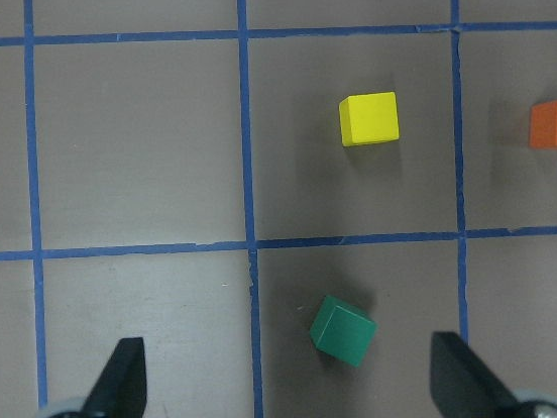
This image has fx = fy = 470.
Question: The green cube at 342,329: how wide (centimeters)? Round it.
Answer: roughly 6 cm

